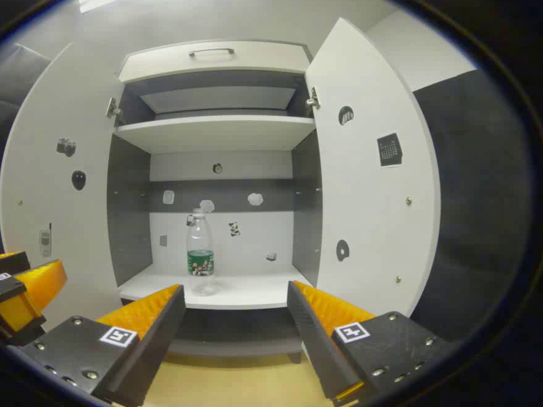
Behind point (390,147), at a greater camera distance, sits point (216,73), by 18.0 cm.
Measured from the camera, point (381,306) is 19.1 cm away.
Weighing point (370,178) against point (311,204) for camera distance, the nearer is point (370,178).
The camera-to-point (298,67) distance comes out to 37.7 cm.
